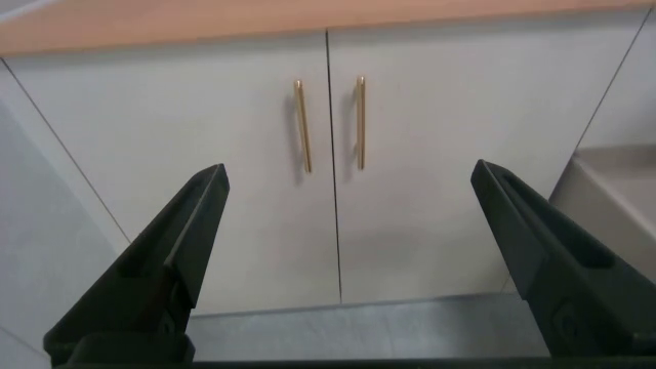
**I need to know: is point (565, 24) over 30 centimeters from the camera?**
Yes.

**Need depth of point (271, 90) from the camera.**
Roughly 43.2 centimeters.

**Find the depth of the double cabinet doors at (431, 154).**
Roughly 52.4 centimeters.

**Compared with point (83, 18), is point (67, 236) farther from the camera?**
Yes.

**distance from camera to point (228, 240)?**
Roughly 62.2 centimeters.

